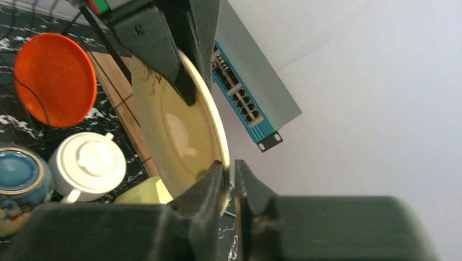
If you push the white cup sideways from its left side, as seen from the camera, does it move away from the gripper or toward the gripper?
toward the gripper
Where should a highlight box go to cover the white cup, left or right?
left
